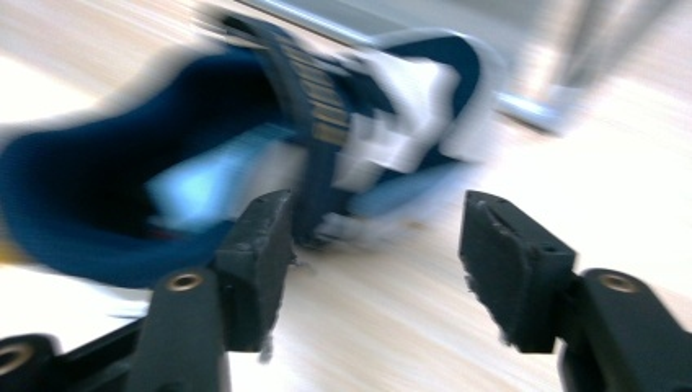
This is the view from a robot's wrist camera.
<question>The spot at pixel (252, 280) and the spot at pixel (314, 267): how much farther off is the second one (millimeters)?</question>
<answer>111 mm.</answer>
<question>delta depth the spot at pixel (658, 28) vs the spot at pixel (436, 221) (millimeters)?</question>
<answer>44 mm.</answer>
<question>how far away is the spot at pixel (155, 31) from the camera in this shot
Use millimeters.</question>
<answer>230 mm.</answer>
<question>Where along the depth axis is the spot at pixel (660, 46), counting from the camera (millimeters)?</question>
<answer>229 mm.</answer>
